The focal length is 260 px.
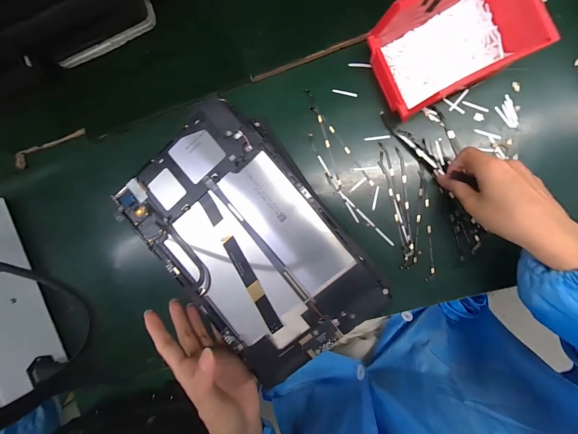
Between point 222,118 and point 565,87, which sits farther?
point 565,87

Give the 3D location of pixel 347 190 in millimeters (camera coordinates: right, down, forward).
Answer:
(78, -35, 351)

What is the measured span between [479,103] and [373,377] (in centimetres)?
37.1

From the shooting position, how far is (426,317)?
0.463 meters

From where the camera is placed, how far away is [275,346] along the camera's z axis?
9.77 inches

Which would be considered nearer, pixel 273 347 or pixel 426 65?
pixel 273 347

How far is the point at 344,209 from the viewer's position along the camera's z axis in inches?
13.87

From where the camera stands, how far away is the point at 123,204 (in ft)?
0.846

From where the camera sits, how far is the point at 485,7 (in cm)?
29.3

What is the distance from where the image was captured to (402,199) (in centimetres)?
34.1

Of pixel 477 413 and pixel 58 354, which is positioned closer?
pixel 477 413

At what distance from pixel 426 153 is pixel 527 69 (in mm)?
148

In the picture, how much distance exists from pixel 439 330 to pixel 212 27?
0.609 metres

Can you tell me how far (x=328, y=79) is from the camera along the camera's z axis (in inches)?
13.54

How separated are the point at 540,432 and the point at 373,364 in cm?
17.3

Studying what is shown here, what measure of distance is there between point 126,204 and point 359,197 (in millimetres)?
269

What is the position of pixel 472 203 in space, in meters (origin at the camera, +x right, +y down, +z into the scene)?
(0.195, -0.015, 0.279)

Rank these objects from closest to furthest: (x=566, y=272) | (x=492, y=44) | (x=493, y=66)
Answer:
(x=566, y=272), (x=493, y=66), (x=492, y=44)

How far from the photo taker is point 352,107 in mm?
343

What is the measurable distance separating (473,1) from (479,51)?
5.1 cm

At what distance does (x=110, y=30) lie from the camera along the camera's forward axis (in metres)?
0.380

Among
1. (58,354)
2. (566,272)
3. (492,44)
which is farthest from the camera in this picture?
(58,354)

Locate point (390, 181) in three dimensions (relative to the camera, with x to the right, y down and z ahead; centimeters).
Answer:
(13.2, -4.7, 34.2)
